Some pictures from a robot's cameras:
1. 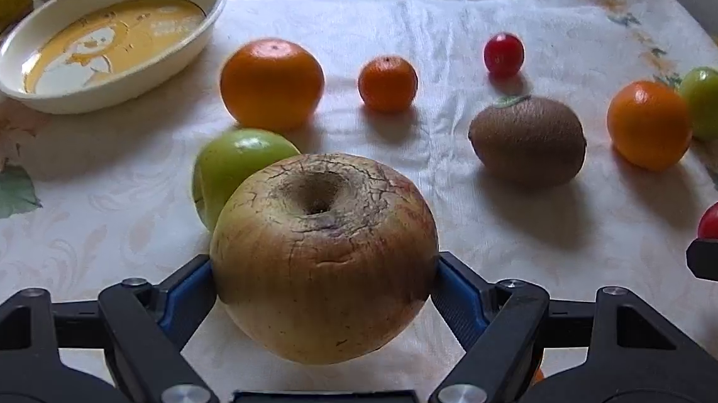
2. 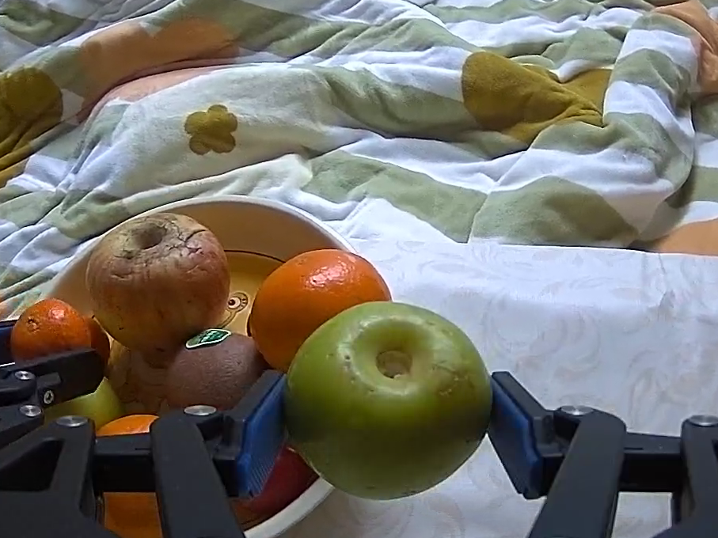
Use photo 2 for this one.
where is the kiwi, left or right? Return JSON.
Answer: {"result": "left"}
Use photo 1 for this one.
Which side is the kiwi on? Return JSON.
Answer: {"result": "right"}
